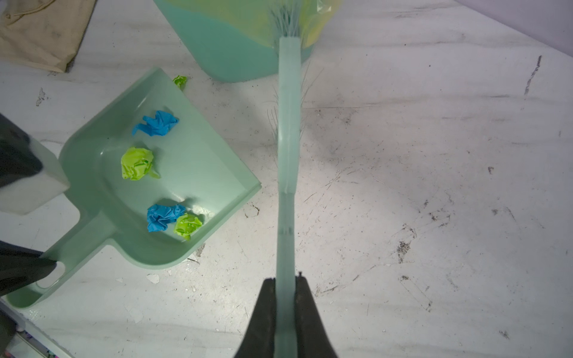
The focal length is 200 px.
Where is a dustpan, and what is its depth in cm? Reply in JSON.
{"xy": [207, 180], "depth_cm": 21.5}
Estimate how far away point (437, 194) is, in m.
0.29
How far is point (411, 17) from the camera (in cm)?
32.8
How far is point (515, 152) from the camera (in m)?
0.29
